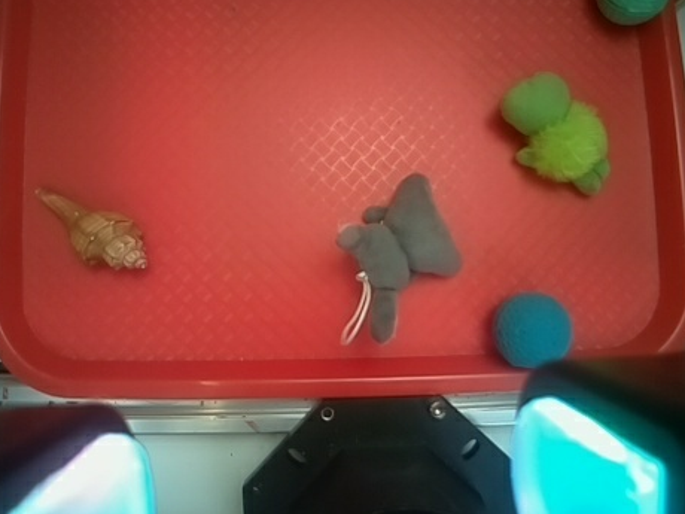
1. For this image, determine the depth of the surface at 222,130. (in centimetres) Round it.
The camera is 28cm from the surface at 222,130.
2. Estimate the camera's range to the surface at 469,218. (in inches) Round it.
11in from the camera.
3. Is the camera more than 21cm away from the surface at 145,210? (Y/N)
Y.
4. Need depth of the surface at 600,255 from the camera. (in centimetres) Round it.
28cm, roughly.
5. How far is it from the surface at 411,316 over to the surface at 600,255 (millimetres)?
roughly 117mm
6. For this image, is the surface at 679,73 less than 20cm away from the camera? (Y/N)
N.
